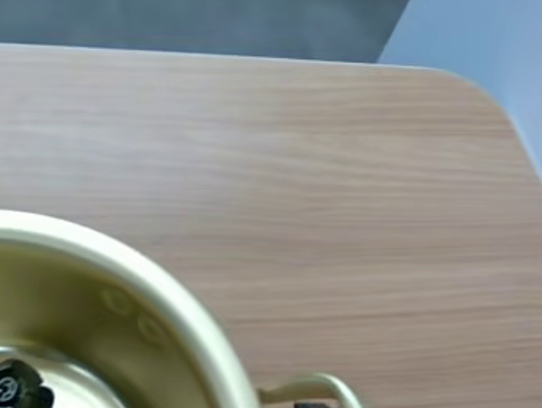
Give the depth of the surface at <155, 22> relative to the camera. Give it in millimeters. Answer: About 1554 millimeters.
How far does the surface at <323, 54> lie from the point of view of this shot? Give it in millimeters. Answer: Depth: 1658 millimeters.
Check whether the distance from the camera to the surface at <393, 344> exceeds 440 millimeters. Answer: no
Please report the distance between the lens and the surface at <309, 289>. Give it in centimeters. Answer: Roughly 29.0 centimeters from the viewpoint.
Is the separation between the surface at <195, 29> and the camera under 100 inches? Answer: yes
